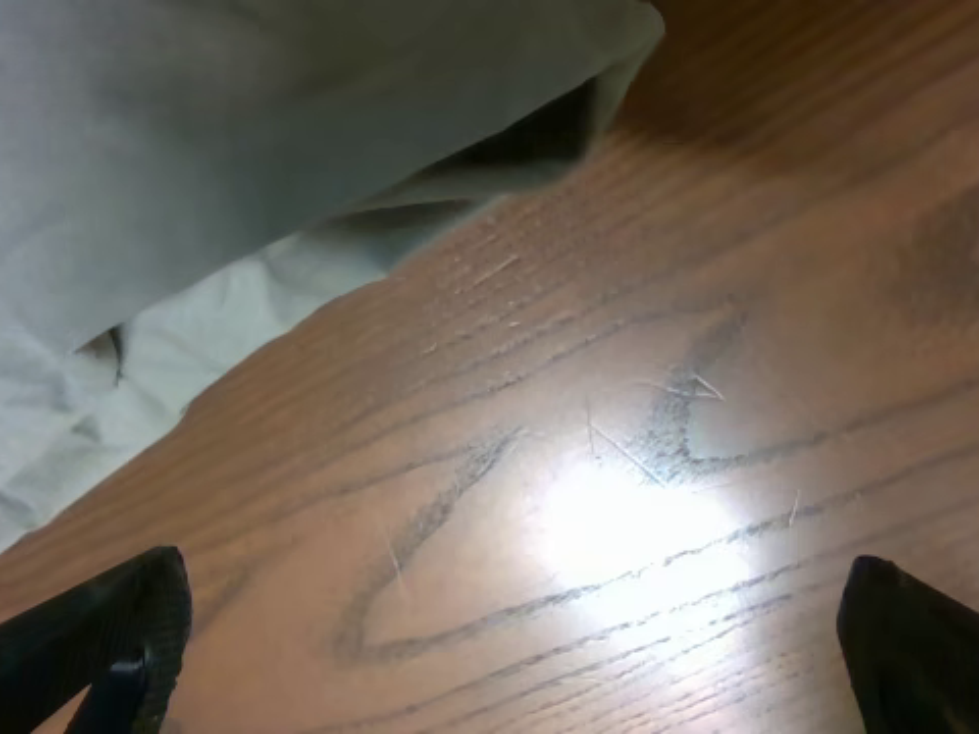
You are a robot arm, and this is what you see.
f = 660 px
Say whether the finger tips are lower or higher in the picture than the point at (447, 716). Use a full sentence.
The finger tips are higher in the picture.
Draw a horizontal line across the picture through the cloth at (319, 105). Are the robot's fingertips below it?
Yes.
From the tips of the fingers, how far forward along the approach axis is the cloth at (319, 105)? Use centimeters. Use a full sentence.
The forward offset of the cloth at (319, 105) from the gripper's fingertips along the gripper's pointing direction is 6.8 centimeters.
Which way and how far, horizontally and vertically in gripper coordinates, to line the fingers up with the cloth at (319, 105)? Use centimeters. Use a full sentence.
To line the gripper up with the cloth at (319, 105) in its own frame, it should move 3.9 centimeters to the left and 6.4 centimeters up.
